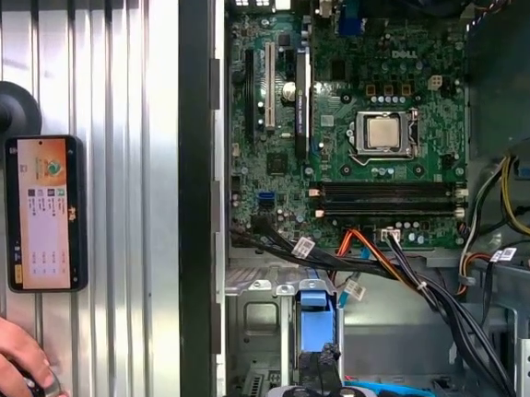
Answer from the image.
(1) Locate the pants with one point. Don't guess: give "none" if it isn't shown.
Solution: none
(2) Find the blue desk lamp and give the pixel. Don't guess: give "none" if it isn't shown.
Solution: none
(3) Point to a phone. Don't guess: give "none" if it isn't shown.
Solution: (43, 212)
